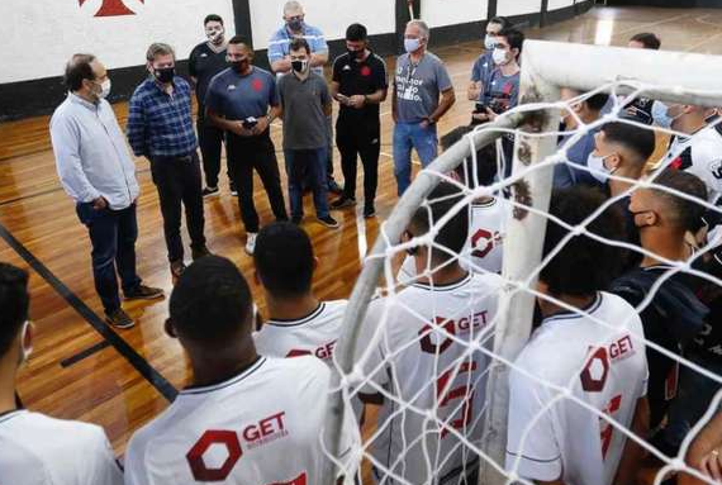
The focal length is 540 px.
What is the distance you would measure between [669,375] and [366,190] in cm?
310

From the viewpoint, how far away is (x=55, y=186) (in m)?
5.48

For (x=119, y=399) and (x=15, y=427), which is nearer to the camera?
(x=15, y=427)

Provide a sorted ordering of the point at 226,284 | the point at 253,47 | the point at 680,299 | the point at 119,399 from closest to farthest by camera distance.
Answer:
the point at 226,284 < the point at 680,299 < the point at 119,399 < the point at 253,47

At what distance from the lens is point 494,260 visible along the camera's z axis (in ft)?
7.23

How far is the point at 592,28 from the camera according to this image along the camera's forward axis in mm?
16982

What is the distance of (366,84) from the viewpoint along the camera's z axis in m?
4.37

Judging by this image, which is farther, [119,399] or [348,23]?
[348,23]

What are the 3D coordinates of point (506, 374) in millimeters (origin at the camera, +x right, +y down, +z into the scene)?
(295, 271, 1113)

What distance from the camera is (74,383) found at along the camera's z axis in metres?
2.79

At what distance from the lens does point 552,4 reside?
19126 millimetres

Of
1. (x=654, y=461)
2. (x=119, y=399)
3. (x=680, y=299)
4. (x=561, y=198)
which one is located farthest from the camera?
(x=119, y=399)

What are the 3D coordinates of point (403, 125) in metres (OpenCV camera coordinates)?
(0.33, -0.94, 4.40)

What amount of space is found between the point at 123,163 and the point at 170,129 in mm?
510

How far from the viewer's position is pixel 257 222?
416 centimetres

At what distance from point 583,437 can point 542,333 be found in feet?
0.88

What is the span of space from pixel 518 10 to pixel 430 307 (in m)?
18.2

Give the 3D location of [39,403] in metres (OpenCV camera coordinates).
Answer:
(-1.66, 0.83, 2.63)

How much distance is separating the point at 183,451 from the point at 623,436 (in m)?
1.14

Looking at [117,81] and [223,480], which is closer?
[223,480]

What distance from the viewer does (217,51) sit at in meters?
4.80

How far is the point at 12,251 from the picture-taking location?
13.7 ft

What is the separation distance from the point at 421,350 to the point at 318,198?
122 inches
